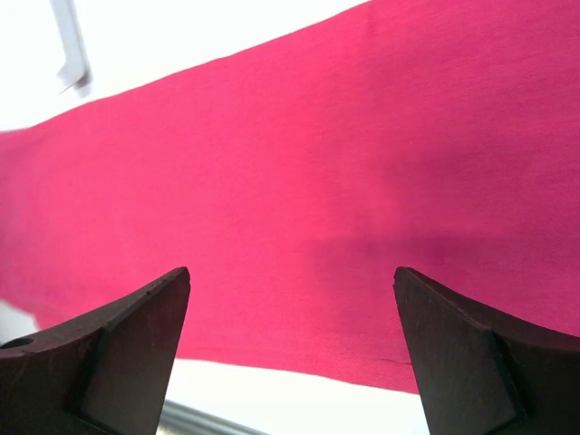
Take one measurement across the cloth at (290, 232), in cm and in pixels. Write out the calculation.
Physical size ≈ 23.2 cm
Opposite edges: (290, 34), (290, 369)
Apparent size = 369 - 34 = 335 px
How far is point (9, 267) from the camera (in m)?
0.507
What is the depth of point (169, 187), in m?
0.293
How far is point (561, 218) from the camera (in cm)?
16.2
